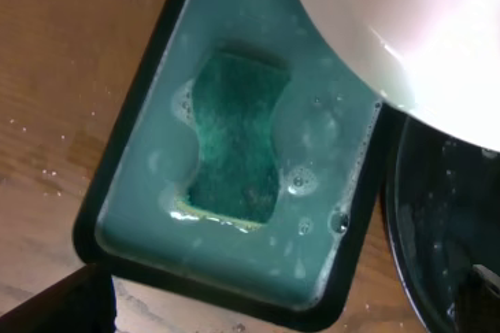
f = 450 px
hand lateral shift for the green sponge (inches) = 1.5 to the left
